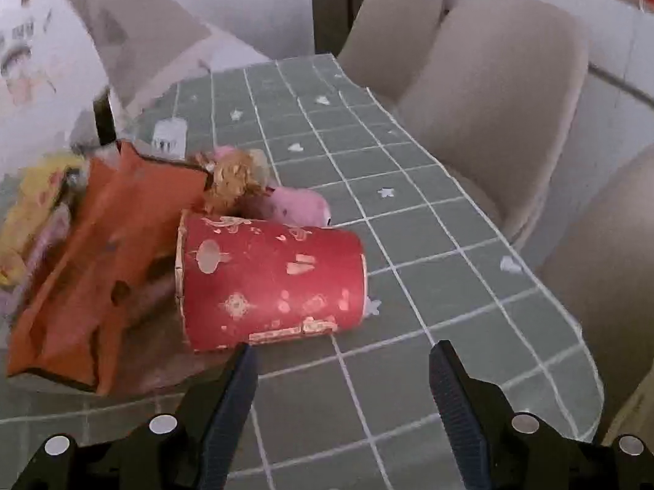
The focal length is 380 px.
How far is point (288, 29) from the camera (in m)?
1.808
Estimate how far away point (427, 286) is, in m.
0.226
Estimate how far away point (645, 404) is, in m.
0.177
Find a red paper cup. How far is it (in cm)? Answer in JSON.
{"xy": [272, 281], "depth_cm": 16.1}
